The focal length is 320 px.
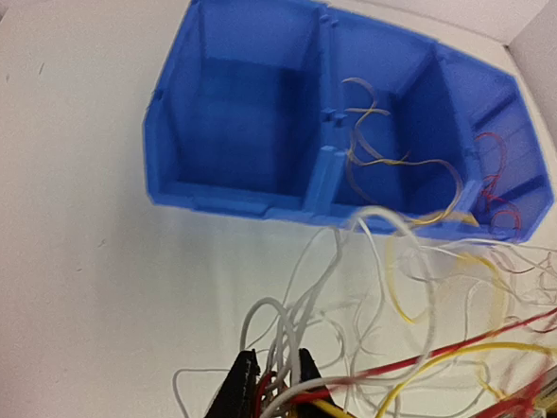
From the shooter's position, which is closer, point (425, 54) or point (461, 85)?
point (425, 54)

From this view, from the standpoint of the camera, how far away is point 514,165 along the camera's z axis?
14.23 inches

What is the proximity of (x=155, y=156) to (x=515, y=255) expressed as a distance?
19.58 inches

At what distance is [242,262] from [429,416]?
0.289m

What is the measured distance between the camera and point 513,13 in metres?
0.509

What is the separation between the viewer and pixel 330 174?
26.5 centimetres

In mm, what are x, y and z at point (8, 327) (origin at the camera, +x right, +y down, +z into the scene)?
(-286, 130, 243)

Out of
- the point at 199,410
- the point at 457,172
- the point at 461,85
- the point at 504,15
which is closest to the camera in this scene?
the point at 199,410

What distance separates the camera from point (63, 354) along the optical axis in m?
0.252

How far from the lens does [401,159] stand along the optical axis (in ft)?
1.294

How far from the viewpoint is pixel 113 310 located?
10.98 inches

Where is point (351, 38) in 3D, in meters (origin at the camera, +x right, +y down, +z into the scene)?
(0.090, -0.208, 0.349)

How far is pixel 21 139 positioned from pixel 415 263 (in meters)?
0.513

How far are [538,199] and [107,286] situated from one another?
509mm

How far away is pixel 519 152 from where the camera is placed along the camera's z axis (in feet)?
1.160

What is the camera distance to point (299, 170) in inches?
12.63

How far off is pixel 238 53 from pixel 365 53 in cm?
16.5

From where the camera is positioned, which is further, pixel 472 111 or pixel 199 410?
pixel 472 111

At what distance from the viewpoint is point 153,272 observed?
0.983 feet

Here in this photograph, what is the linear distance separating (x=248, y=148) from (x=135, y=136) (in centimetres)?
13.3

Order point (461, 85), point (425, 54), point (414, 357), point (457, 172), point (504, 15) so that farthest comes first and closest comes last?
1. point (504, 15)
2. point (461, 85)
3. point (425, 54)
4. point (414, 357)
5. point (457, 172)

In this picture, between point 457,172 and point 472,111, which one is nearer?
point 457,172

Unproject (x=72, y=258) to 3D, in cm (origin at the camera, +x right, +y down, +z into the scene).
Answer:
(-21.4, 5.3, 28.5)
